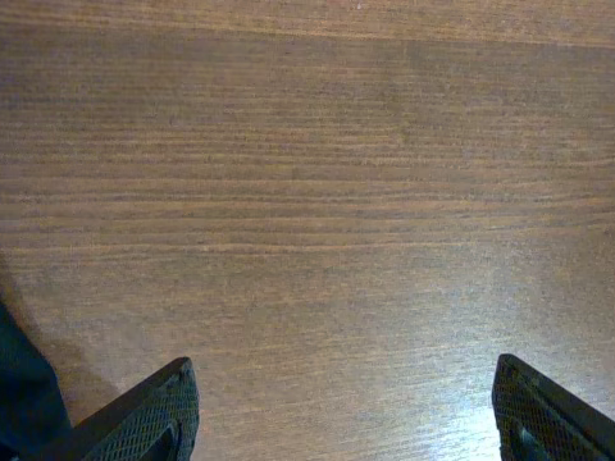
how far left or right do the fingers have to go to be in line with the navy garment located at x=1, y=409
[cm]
Left by 14cm
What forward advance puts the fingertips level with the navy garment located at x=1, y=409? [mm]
50mm
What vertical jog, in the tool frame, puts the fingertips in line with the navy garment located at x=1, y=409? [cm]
Down by 7cm
